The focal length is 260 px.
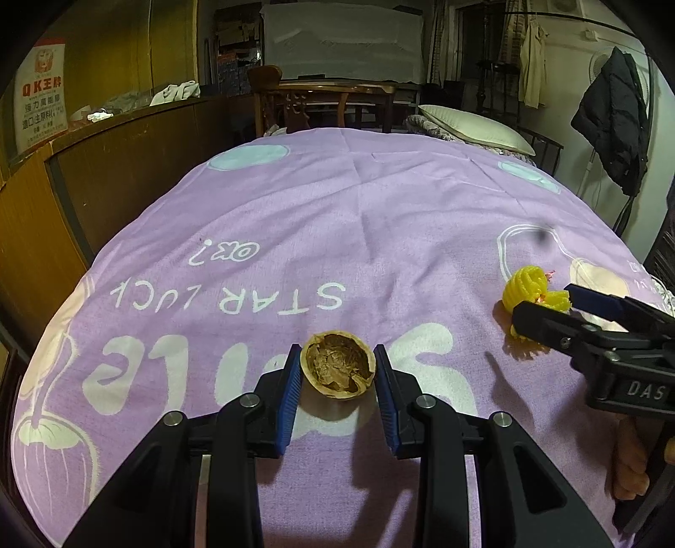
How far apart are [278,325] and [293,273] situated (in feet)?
0.146

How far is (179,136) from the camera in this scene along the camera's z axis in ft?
1.575

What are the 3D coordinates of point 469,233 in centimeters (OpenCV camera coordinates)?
(12.4, -5.0, 22.0)

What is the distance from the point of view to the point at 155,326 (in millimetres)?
142

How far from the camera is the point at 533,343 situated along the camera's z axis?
0.451 feet

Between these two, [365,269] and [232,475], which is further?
[365,269]

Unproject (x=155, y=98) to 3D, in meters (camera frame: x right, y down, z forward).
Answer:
(-0.540, -0.555, 0.467)

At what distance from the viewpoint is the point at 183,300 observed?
0.159 meters

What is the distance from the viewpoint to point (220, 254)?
7.63 inches

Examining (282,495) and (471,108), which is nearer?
(282,495)

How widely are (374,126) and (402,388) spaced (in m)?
2.857

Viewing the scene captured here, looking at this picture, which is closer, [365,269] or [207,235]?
[365,269]

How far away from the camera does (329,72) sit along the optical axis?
7.389 ft

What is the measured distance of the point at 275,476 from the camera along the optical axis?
90mm

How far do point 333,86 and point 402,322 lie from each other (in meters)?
1.038

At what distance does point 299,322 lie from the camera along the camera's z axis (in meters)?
0.153

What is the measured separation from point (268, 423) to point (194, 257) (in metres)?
0.167

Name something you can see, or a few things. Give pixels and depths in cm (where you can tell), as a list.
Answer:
- wooden cabinet [106, 169]
- purple bedspread [358, 210]: 24.5 cm
- pillow [472, 131]: 99.2 cm
- wooden chair [295, 100]: 83.4 cm
- dark jacket [611, 117]
- brown walnut shell [337, 365]: 12.0 cm
